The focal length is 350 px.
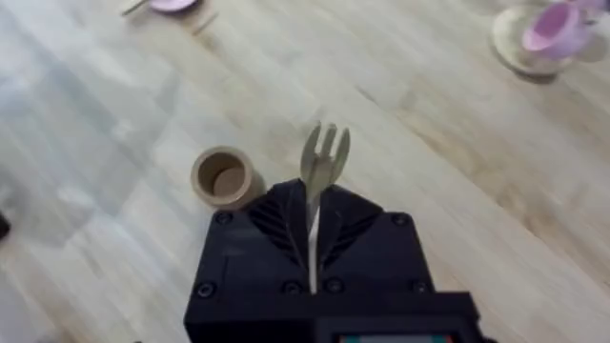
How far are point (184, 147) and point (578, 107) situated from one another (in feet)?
1.52

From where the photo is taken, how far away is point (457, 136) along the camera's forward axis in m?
0.40

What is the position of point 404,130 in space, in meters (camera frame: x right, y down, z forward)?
(0.110, -0.042, 0.402)

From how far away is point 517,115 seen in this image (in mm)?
411

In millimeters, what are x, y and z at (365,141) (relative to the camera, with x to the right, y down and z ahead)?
(64, -29, 396)

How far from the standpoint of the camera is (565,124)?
1.341ft

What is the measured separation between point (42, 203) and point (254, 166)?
226mm

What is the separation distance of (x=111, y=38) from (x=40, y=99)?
0.11 meters

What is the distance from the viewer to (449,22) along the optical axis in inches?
17.68

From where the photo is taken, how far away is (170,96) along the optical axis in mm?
408

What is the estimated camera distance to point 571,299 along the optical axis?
1.148 feet

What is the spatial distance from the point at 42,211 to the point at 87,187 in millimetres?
49

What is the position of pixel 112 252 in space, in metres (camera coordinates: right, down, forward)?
(-0.200, 0.088, 0.355)

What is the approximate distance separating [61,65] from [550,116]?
1.924 feet

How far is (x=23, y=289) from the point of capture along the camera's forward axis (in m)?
0.34

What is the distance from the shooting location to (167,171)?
38.1cm

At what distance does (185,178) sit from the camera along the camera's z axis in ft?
1.25

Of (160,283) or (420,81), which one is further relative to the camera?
(420,81)

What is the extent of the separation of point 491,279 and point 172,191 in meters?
0.34

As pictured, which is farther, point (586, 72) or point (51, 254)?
point (586, 72)

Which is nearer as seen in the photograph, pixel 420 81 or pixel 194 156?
pixel 194 156
